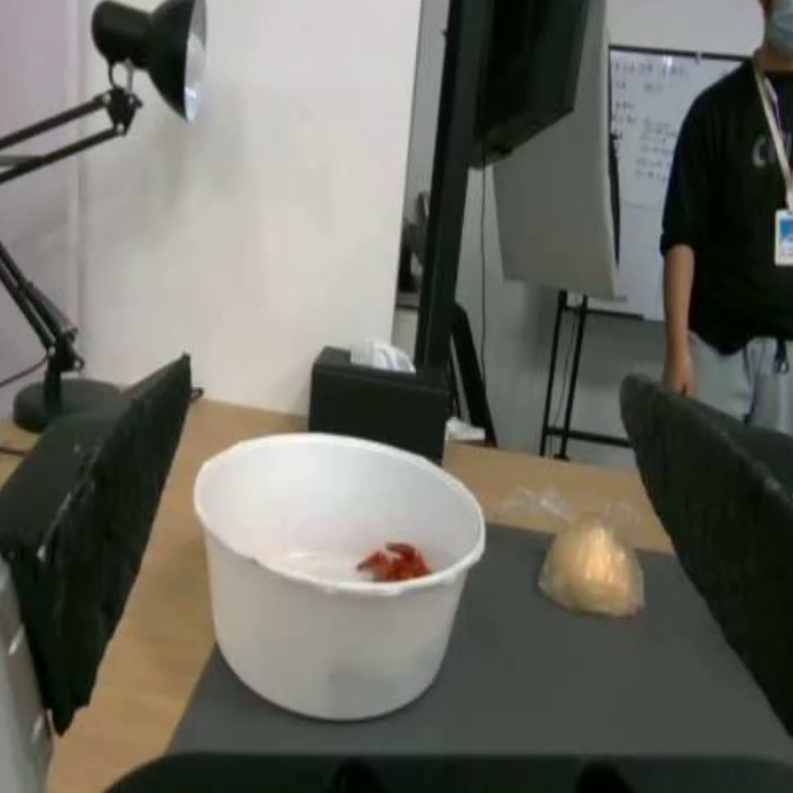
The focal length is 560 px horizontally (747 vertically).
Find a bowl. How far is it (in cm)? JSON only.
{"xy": [328, 643], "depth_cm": 36.9}
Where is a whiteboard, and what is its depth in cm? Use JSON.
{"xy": [657, 84], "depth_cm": 254.9}
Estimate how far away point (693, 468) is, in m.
0.107
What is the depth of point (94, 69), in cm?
88.5
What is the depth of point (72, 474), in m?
0.094
